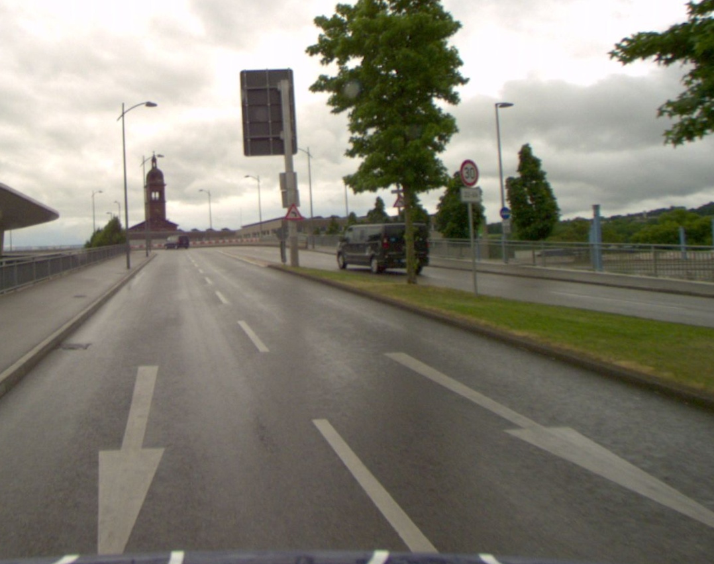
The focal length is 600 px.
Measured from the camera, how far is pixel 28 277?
17.5 m

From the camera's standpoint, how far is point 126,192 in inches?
1126

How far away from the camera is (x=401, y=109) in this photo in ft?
48.9

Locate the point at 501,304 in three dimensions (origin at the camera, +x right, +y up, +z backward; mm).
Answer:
(2773, -443, -14307)

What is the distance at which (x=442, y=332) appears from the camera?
33.6 ft

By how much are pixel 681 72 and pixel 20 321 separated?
10.8 metres

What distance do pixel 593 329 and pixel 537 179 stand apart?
1809cm

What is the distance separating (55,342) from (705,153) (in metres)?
8.64

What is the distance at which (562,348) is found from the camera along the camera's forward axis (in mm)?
8565

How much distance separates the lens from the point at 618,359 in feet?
26.5

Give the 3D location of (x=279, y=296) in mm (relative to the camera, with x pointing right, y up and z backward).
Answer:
(-2132, -388, -15883)

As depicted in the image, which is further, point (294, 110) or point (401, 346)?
point (294, 110)

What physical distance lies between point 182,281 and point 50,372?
52.2 feet

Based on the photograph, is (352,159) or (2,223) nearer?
(352,159)

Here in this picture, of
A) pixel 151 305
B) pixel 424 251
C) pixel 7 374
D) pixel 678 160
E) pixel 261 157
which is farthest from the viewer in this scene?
pixel 261 157

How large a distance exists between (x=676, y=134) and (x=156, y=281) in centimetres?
1863

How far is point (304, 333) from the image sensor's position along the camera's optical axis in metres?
10.2

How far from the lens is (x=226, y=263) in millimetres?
32193

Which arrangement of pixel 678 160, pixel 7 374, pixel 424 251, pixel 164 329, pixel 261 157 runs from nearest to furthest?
pixel 7 374, pixel 678 160, pixel 164 329, pixel 424 251, pixel 261 157

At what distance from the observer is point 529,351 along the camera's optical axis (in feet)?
27.4

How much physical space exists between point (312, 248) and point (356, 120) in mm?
35003

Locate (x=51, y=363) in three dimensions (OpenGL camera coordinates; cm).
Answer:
(-426, -119, -772)

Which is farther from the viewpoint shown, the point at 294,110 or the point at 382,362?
the point at 294,110
